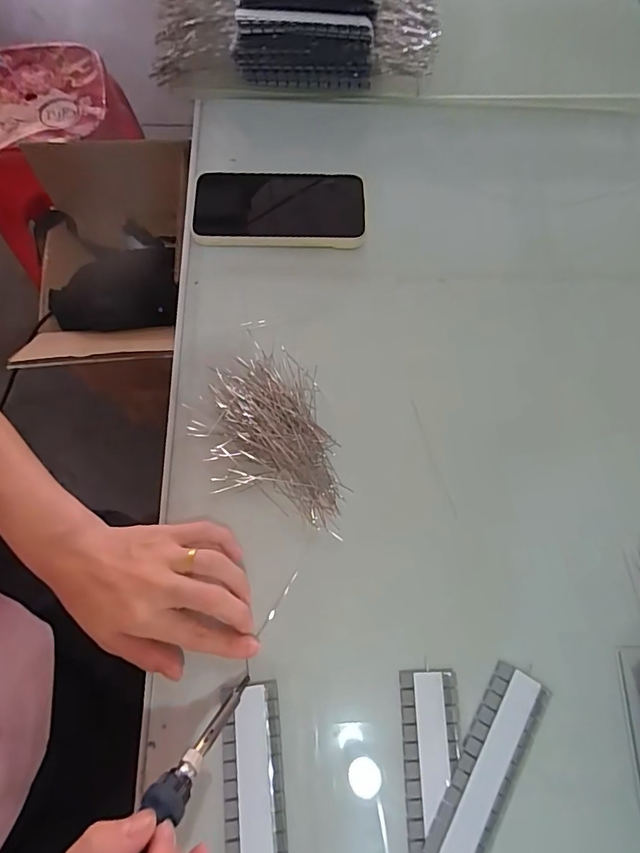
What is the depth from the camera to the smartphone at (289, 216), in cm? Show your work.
Opposite edges: (193, 210), (364, 213)
Real size parallel to the image plane ≈ 16.2 cm
Size in pixels = √((364 − 193)² + (213 − 210)²) = 171 px
Focal length ≈ 480 px
Depth = focal length × real size ÷ size in pixels = 480 × 16.2 ÷ 171 = 45.5 cm
